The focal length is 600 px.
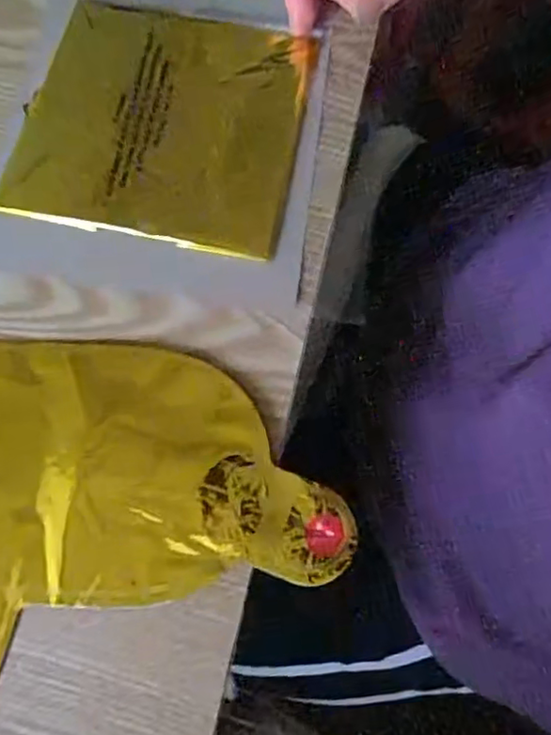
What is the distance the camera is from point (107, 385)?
26.4cm

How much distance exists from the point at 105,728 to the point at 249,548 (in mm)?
84

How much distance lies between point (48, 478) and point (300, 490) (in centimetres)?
10.7

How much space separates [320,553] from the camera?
24.1 centimetres

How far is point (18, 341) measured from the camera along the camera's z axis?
0.882ft

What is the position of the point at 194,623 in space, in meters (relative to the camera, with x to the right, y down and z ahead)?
(-0.034, 0.099, 0.240)

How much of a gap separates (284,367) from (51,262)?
12.2 centimetres

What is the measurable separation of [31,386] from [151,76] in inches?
6.92

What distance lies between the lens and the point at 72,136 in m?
0.300

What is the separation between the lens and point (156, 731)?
0.228 metres

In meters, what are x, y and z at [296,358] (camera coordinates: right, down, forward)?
(0.007, -0.005, 0.275)

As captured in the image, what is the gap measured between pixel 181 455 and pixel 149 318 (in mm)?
67

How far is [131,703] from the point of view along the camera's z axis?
231 mm

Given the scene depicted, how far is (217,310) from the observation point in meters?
0.281

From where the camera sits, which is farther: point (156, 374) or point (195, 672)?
point (156, 374)

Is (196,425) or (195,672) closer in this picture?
(195,672)

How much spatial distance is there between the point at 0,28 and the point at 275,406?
0.273m

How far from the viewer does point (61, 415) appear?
259 mm

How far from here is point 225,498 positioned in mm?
249

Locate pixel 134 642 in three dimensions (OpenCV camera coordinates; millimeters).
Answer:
(-57, 106, 236)

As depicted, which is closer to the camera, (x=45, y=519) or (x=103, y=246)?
(x=45, y=519)
